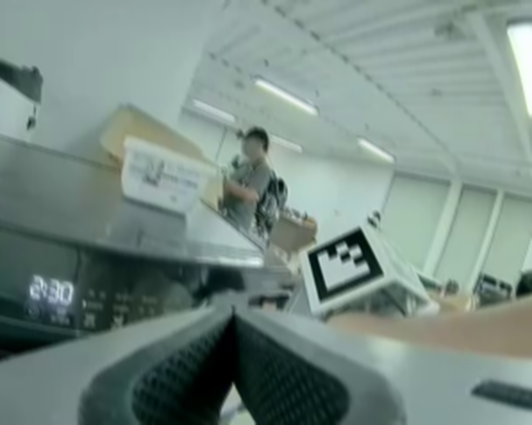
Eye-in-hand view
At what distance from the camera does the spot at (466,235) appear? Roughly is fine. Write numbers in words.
Four hundred forty-four centimetres.
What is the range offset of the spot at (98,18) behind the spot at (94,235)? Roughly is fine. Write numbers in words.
Eighty-five centimetres.
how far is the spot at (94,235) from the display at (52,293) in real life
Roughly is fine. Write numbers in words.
Seven centimetres.
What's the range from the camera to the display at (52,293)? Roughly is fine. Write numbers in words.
Twenty centimetres.
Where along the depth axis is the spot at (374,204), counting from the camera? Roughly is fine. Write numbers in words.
Five hundred twenty-eight centimetres.
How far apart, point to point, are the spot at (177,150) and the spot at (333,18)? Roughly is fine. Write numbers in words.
Two hundred seven centimetres.
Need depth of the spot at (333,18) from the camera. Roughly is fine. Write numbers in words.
Two hundred eight centimetres.
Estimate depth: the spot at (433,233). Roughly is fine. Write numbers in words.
Four hundred eighty-seven centimetres.
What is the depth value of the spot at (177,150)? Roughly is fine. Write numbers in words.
One hundred six centimetres.
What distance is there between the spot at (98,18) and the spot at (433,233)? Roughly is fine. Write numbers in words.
Five hundred seventy-six centimetres.
